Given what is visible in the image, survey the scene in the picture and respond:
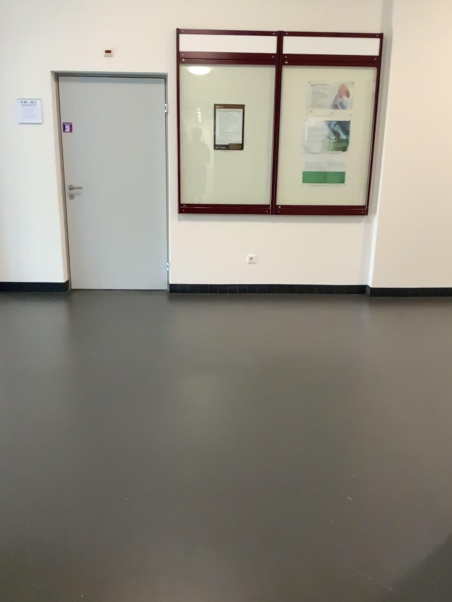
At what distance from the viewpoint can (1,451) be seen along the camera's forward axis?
267 cm

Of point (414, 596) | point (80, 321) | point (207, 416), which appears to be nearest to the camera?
point (414, 596)

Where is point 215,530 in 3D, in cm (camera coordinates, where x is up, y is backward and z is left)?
(-88, -215, 4)

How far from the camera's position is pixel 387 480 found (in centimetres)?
251

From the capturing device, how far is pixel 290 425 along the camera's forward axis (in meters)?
3.00

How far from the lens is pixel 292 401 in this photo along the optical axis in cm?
329

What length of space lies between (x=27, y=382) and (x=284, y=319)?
88.5 inches

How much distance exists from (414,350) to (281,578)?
2.56m

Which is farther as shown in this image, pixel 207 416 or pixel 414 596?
pixel 207 416

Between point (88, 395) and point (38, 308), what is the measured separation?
1.89 metres

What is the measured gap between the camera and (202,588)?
1.87 m

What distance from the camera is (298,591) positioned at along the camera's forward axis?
187 centimetres

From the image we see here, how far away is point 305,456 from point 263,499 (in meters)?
0.41

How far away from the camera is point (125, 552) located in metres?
2.03

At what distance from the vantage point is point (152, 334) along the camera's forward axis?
4.36 meters

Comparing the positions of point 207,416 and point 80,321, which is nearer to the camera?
point 207,416

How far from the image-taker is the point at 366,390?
344 centimetres

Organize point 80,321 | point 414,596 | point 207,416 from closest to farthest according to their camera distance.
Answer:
point 414,596, point 207,416, point 80,321

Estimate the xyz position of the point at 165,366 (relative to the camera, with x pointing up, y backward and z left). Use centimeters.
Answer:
(-44, -376, 40)

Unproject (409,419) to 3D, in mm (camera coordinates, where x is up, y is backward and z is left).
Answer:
(-645, -3075, -994)

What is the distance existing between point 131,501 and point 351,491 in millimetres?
931

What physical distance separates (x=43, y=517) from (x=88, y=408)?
948mm
